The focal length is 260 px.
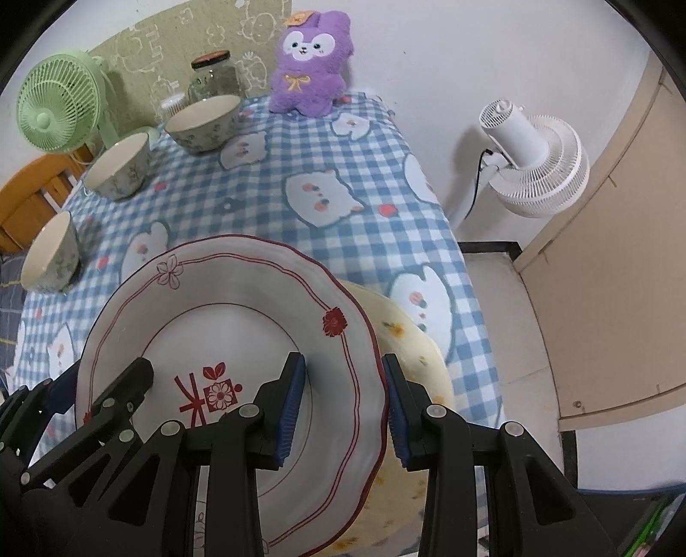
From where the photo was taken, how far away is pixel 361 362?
105 millimetres

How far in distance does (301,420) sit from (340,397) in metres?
0.027

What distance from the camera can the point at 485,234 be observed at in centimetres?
104.1

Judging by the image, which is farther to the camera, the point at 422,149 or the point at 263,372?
the point at 422,149

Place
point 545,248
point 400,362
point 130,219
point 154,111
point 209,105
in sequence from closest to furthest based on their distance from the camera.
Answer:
point 400,362
point 130,219
point 209,105
point 154,111
point 545,248

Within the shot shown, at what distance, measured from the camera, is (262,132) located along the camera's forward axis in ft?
1.168

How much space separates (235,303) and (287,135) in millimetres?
329

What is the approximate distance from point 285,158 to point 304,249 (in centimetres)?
16.3

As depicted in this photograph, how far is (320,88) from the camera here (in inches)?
13.33

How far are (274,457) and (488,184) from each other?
0.679 meters

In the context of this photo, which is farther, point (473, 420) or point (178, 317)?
point (473, 420)

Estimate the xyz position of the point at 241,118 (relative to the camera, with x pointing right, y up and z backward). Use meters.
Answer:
(-0.185, 0.325, -0.384)

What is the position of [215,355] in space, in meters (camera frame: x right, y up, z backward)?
(-0.069, -0.034, -0.131)

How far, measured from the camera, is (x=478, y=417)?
0.636ft

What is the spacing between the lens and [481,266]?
1149mm

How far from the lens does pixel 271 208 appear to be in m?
0.282

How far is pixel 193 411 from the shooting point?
4.59 inches

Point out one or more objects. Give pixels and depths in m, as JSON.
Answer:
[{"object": "white fan", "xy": [532, 167], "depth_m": 0.415}]
